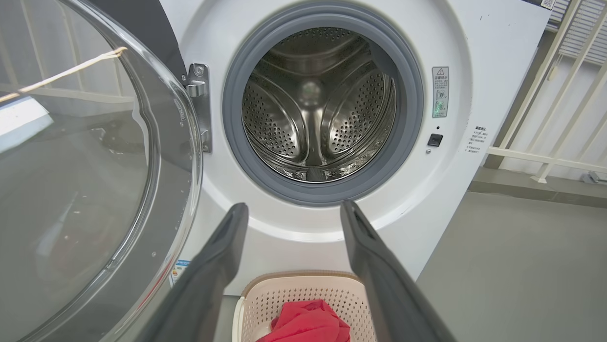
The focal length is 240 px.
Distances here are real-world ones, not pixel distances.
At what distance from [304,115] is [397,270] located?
0.649m

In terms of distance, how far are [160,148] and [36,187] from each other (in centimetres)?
10.6

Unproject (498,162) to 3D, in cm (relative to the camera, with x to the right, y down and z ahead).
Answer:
(101.1, -4.2, 121.5)

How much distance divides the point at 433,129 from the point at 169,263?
410 millimetres

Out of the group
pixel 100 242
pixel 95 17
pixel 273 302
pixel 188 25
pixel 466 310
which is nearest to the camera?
pixel 95 17

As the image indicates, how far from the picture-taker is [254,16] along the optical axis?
304 millimetres

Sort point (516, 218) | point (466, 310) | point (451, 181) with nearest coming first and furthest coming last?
point (451, 181)
point (466, 310)
point (516, 218)

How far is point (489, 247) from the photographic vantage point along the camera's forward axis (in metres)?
0.857

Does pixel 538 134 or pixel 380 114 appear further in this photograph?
pixel 538 134

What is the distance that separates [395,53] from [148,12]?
0.985 feet

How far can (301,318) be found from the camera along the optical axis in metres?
0.382

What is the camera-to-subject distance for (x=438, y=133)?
392mm

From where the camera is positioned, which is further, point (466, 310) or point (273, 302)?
point (466, 310)

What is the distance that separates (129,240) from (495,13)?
52.9 cm

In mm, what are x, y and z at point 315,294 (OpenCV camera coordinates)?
(26, 265, 514)

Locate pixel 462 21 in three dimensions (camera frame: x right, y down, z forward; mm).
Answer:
(210, -196, 301)

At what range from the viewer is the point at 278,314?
50.8 centimetres

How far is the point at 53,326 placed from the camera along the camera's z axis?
19.1 cm

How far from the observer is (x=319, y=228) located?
475 mm

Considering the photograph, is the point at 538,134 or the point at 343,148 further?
the point at 538,134

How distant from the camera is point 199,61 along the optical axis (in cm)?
32.6

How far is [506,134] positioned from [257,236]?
129.6cm

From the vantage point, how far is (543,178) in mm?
1180
